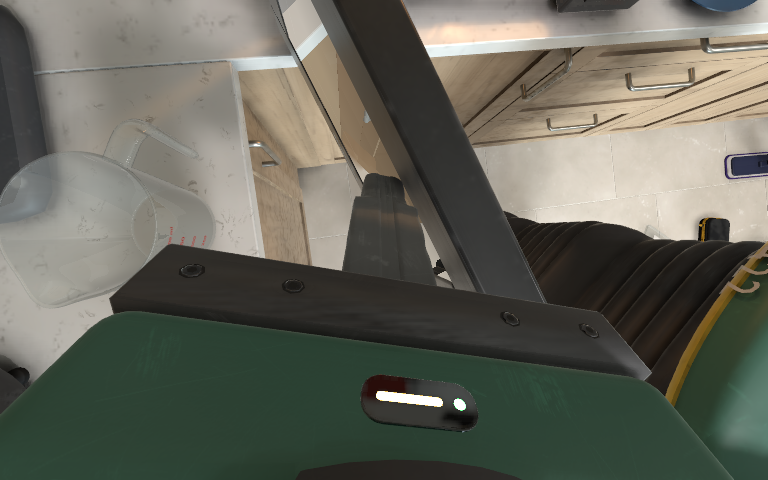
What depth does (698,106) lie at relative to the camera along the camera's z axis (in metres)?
1.099

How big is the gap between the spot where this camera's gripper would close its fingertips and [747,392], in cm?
32.0

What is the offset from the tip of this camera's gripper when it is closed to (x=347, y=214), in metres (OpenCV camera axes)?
(-0.152, -0.081, 1.148)

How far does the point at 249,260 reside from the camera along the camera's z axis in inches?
2.85

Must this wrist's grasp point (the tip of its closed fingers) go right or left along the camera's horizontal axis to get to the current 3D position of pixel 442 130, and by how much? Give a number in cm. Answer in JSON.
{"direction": "right", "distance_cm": 2.9}

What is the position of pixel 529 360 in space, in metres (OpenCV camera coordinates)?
(0.031, 0.025, 0.066)

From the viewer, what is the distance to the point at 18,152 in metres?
0.347

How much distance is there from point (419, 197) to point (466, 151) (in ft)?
0.107

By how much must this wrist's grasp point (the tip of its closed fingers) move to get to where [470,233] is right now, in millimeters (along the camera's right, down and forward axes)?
(42, 23, -37)

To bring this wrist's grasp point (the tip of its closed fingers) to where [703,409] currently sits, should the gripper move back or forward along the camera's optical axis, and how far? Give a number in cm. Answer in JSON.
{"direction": "forward", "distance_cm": 7.0}

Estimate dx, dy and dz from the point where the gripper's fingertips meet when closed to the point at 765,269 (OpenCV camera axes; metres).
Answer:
(0.329, 0.052, 0.088)

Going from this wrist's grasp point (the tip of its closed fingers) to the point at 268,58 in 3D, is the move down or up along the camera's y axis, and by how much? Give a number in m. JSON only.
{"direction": "up", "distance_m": 0.209}

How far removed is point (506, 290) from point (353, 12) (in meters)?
0.143

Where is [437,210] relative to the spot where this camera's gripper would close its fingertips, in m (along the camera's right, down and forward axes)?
(0.027, 0.013, -0.037)

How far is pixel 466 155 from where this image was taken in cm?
14.6

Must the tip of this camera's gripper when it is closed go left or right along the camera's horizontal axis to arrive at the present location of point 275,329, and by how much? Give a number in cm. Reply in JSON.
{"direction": "left", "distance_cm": 1.8}

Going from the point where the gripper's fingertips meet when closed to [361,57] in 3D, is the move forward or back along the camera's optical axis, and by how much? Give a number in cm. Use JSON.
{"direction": "back", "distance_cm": 4.3}

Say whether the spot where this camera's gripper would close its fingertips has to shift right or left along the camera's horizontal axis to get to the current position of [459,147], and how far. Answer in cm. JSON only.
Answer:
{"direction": "right", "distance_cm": 3.7}

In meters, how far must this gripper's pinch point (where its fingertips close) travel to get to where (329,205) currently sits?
1.167

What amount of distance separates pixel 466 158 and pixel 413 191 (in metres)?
0.034
